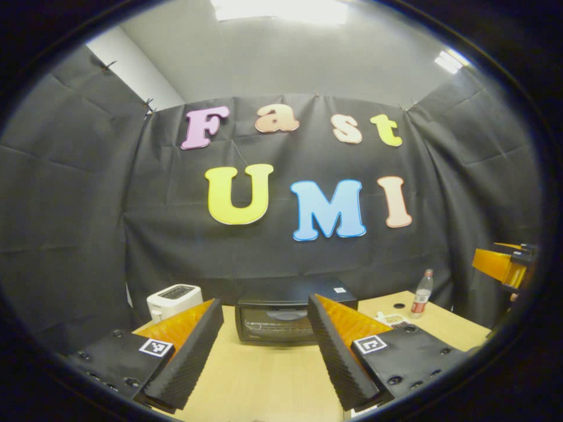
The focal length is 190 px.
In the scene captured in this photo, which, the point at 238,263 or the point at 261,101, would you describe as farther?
the point at 261,101

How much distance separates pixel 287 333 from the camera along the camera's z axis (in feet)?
1.515

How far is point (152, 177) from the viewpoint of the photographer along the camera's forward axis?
0.869m

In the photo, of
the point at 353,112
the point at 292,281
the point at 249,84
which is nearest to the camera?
the point at 292,281

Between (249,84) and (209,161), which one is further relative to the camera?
(249,84)

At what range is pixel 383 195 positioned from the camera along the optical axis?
939 mm

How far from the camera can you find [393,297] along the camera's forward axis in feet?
2.416

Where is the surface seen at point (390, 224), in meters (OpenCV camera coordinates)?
(0.594, 0.079, 0.896)

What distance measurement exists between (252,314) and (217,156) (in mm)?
882

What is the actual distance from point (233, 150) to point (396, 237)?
1045 mm

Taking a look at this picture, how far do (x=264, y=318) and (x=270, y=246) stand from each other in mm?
421

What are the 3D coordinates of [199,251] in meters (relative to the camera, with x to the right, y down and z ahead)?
(-0.389, 0.219, 0.818)

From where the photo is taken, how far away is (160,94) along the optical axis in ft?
4.718

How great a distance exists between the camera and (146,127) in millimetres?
938

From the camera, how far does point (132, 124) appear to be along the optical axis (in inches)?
32.68

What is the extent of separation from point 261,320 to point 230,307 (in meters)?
0.395

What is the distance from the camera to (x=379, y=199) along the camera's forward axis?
36.69 inches

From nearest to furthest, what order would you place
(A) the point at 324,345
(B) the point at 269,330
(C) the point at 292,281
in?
(A) the point at 324,345 → (B) the point at 269,330 → (C) the point at 292,281

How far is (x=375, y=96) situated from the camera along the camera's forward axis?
1.807 m

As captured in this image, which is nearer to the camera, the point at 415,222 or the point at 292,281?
the point at 292,281

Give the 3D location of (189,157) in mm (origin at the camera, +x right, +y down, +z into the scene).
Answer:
(-516, -351, 942)

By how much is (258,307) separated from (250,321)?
0.074 metres

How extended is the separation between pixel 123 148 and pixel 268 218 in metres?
0.991
